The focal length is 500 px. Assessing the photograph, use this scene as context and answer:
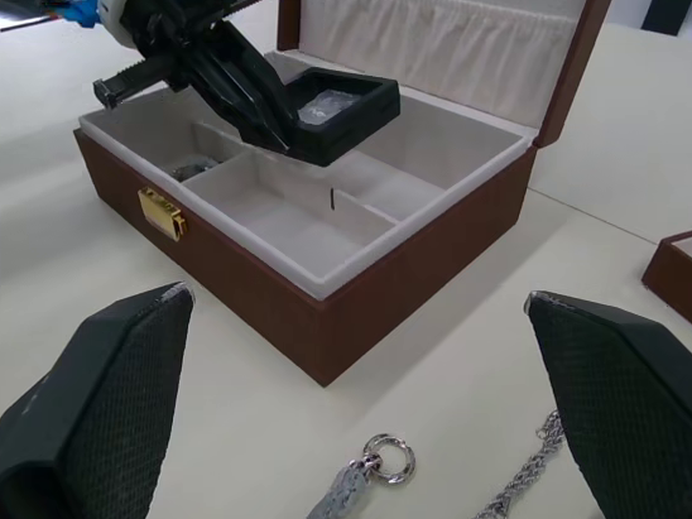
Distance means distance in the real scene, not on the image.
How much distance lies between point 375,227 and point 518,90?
0.12 meters

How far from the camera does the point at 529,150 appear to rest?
0.28 m

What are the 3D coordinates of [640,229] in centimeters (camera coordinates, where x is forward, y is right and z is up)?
(30.8, 18.0, 1.8)

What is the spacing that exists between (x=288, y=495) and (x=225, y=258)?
0.11 meters

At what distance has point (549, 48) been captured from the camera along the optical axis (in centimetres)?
28.1

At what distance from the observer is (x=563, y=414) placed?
9.4 cm

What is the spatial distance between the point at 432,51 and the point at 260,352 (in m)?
0.23

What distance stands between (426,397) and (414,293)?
5.1 centimetres

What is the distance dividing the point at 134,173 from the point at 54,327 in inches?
3.55

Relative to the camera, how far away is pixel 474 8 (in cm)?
30.1

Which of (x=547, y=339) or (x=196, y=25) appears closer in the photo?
(x=547, y=339)

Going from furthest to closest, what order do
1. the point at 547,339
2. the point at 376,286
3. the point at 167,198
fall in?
the point at 167,198 → the point at 376,286 → the point at 547,339

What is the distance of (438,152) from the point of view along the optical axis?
326 millimetres

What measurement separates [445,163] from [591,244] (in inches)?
3.97

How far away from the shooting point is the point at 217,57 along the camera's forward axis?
0.833 ft

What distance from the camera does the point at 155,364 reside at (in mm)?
78

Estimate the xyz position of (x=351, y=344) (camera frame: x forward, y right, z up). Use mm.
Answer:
(218, 2, -38)

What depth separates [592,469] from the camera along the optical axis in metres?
0.08

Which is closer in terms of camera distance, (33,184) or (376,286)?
(376,286)

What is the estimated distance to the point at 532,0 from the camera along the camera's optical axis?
28.0cm

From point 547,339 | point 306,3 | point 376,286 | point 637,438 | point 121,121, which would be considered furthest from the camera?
point 306,3

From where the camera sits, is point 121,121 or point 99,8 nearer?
point 99,8

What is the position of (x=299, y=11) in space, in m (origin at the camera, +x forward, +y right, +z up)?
(0.386, -0.036, 0.194)
